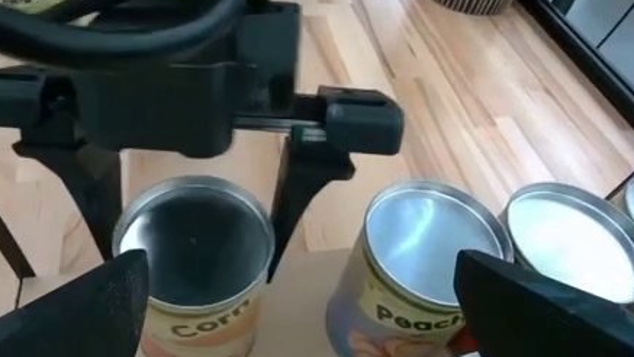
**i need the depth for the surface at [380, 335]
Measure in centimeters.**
From the lens, the surface at [380, 335] is about 23.5 centimetres away.

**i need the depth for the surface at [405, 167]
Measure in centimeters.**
From the lens, the surface at [405, 167] is about 44.8 centimetres away.

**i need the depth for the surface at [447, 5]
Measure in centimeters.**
From the lens, the surface at [447, 5] is about 65.5 centimetres away.

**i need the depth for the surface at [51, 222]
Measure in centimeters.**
From the lens, the surface at [51, 222] is about 34.5 centimetres away.

